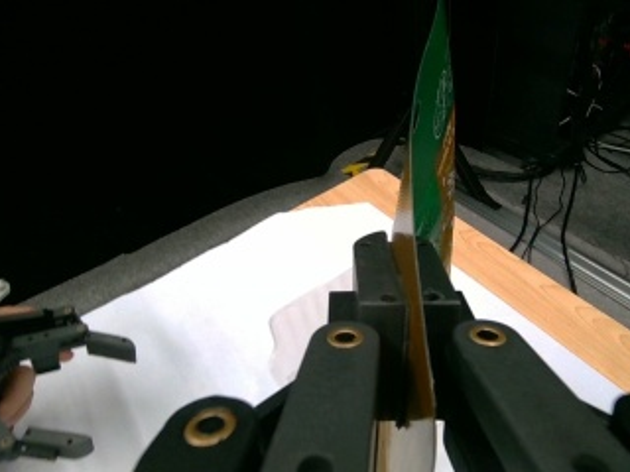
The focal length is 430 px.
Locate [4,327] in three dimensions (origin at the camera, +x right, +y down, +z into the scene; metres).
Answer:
(-0.238, 0.071, 0.351)

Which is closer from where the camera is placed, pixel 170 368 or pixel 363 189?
pixel 170 368

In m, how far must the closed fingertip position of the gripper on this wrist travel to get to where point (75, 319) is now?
0.350

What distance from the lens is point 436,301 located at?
0.251ft

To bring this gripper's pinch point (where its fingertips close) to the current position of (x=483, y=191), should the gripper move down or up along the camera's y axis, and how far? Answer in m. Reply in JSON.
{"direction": "up", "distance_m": 0.172}

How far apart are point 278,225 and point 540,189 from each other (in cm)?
132.9

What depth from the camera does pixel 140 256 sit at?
1414 millimetres

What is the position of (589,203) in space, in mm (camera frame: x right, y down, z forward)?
(980, -117, 1439)

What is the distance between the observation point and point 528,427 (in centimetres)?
4.9

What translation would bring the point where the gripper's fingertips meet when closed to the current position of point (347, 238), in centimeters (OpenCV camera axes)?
(2.3, -0.3, 43.1)

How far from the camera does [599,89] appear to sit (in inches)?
62.42

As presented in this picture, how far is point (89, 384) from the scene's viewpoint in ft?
1.469

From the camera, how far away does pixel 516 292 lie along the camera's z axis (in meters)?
0.457

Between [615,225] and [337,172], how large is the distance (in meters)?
1.011

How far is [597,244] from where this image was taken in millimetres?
1298

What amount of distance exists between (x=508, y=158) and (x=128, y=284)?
1.501 m

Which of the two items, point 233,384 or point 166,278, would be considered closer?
point 233,384

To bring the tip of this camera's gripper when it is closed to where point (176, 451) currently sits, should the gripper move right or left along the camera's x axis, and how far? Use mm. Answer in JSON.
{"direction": "left", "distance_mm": 35}

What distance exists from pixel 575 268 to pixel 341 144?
3.134 ft

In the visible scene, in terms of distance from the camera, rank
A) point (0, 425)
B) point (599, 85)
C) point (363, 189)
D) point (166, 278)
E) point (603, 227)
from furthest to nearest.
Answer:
point (599, 85) → point (603, 227) → point (363, 189) → point (166, 278) → point (0, 425)

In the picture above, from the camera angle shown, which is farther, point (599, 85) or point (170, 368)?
point (599, 85)

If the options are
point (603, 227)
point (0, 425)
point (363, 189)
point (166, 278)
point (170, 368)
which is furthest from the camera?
point (603, 227)

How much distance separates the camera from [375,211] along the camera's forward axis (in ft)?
1.886

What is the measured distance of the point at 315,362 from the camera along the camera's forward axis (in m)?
0.064

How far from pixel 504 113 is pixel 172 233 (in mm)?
1335

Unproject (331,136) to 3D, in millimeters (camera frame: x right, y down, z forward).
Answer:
(68, -385, 1657)

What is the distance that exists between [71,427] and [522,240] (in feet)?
4.401
